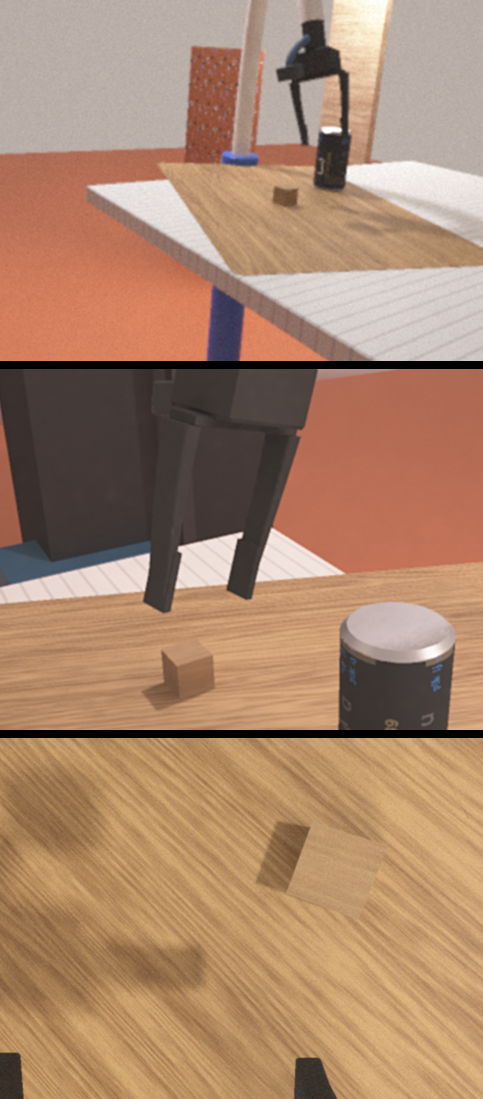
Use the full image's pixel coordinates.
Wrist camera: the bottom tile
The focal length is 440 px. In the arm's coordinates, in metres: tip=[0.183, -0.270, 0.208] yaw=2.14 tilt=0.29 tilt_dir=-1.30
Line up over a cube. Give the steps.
Cube: pixel (337, 870)
Spot straight below the gripper: (257, 988)
Offset right in the picture ~ 0.039 m
Offset up in the picture ~ 0.059 m
Picture right, in the arm's axes = (cos(yaw), sin(yaw)) = (cos(2.14), sin(2.14)) = (-0.539, 0.842)
Picture up, in the arm's axes = (-sin(yaw), cos(yaw)) = (-0.842, -0.539)
Move = offset right * picture right + offset up * picture up = 0.039 * (-0.539, 0.842) + 0.059 * (-0.842, -0.539) = (-0.071, 0.001) m
Goal = tip + move = (0.183, -0.270) + (-0.071, 0.001) = (0.112, -0.269) m
Length of the move = sqrt((-0.071)**2 + 0.001**2) = 0.071 m
Lined up already (within 0.02 m)? 0.071 >= 0.02, so no
